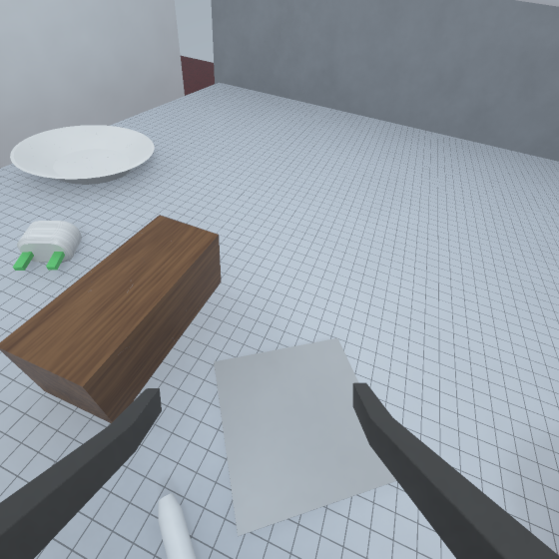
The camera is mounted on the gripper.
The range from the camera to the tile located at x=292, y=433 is 0.172 m.
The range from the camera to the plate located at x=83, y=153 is 0.371 m.
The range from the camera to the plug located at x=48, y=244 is 0.230 m.
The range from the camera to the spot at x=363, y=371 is 0.206 m.
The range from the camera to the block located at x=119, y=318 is 0.157 m.
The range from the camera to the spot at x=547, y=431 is 0.191 m.
